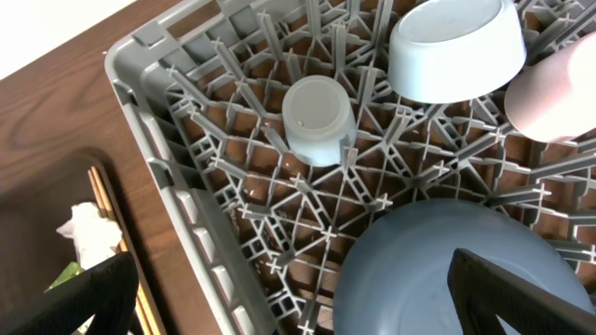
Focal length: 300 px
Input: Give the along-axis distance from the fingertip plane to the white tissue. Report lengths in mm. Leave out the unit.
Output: 219
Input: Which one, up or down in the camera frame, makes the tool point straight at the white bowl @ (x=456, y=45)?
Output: up
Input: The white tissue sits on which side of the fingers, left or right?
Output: left
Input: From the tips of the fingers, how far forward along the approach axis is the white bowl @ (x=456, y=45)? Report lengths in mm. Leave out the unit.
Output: 180
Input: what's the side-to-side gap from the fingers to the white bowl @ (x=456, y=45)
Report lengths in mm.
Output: 124 to the right
